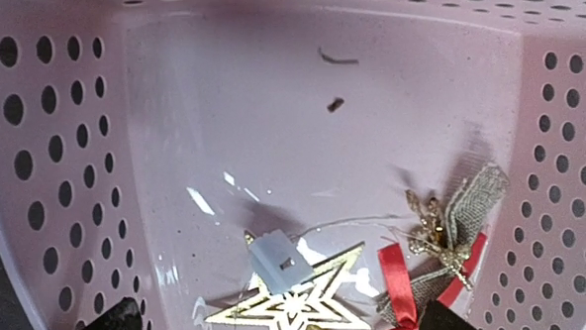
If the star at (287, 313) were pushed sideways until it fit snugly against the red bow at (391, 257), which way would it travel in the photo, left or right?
right
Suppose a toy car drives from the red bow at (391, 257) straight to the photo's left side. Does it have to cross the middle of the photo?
yes
